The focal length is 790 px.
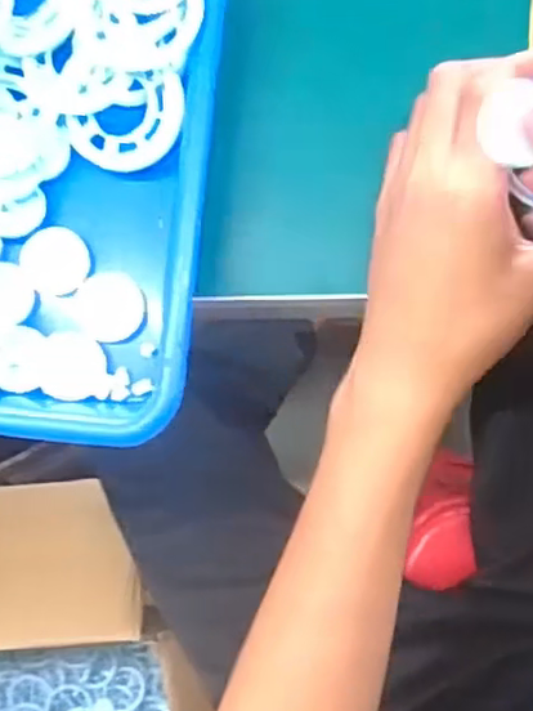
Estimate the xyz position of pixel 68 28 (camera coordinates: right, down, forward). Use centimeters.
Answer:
(-9.0, -15.1, 39.3)

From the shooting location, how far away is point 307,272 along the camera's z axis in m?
0.41

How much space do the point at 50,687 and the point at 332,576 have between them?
2.592ft

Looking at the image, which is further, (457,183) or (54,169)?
(54,169)

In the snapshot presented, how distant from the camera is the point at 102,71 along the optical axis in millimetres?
389

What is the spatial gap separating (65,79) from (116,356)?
0.433 feet

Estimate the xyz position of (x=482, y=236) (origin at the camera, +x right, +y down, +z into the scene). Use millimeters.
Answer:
(85, -46, 307)

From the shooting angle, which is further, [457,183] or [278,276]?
[278,276]

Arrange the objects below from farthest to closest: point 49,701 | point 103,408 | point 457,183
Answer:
point 49,701 → point 103,408 → point 457,183

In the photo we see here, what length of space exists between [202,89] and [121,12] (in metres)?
0.05

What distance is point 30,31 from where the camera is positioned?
39.4 cm

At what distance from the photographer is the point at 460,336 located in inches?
12.51

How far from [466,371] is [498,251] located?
0.05 metres

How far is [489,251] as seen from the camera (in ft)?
1.01

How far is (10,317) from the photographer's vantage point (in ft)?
1.30

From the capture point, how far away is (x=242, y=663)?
357 millimetres

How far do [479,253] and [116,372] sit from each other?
0.18 m

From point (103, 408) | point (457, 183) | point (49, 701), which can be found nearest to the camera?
point (457, 183)

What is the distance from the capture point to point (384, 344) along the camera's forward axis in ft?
1.10

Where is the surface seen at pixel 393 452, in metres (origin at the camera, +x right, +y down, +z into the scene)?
(0.054, 0.041, 0.327)

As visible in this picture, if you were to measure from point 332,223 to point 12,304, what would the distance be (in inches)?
6.40

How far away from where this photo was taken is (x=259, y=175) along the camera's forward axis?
407mm

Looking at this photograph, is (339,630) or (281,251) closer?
(339,630)
